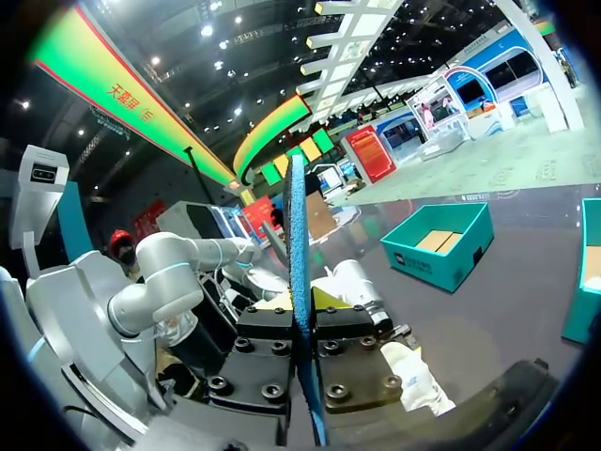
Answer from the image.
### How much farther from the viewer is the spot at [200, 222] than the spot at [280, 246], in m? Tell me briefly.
Approximately 1.97 meters.

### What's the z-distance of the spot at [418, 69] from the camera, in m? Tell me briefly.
I'd say 6.87 meters.

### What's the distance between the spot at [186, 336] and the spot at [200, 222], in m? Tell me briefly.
Looks like 4.94 meters.

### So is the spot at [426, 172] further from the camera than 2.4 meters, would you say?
Yes.

